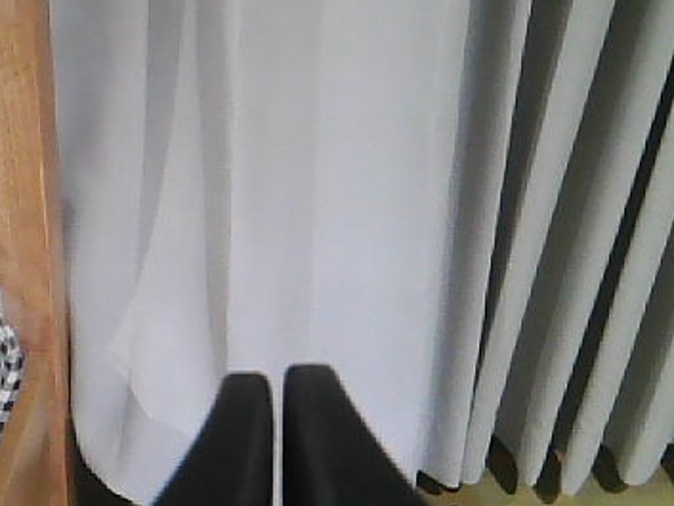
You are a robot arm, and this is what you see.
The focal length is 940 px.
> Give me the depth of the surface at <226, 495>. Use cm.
Approximately 8.8 cm
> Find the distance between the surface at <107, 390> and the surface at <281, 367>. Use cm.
Approximately 19.3 cm
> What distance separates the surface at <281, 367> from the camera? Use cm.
Approximately 104.7 cm
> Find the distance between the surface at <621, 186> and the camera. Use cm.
Approximately 113.5 cm
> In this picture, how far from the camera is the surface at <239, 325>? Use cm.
Approximately 99.3 cm
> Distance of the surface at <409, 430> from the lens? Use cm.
Approximately 111.7 cm
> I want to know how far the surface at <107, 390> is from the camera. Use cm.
Approximately 103.9 cm
